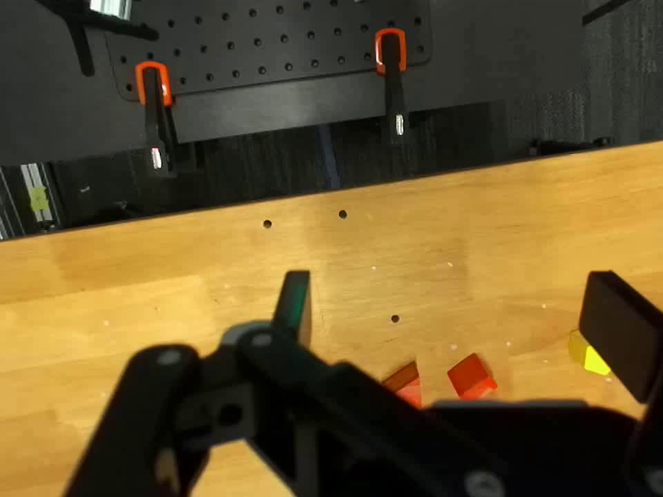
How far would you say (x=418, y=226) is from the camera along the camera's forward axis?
55.4cm

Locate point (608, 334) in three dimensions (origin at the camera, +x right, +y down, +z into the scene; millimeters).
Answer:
(80, 25, 143)

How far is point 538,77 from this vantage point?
0.513 metres

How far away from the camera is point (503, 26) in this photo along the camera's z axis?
502 mm

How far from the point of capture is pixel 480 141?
1.417 meters

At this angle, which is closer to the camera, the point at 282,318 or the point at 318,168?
the point at 282,318

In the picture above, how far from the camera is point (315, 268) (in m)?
0.569

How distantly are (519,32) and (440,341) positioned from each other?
1.122ft

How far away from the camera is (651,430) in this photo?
78 mm

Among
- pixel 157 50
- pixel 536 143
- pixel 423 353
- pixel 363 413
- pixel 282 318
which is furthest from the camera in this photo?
pixel 536 143

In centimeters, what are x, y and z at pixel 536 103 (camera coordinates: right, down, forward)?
(57.4, -40.6, 138.6)

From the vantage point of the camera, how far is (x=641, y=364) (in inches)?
4.97

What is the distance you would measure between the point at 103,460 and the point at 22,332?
61.1 cm

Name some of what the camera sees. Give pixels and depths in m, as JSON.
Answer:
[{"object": "central housing", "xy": [525, 442], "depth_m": 0.086}]

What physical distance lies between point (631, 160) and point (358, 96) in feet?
0.991

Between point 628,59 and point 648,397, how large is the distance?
1.539 m

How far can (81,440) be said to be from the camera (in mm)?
635

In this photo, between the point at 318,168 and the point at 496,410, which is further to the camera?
the point at 318,168
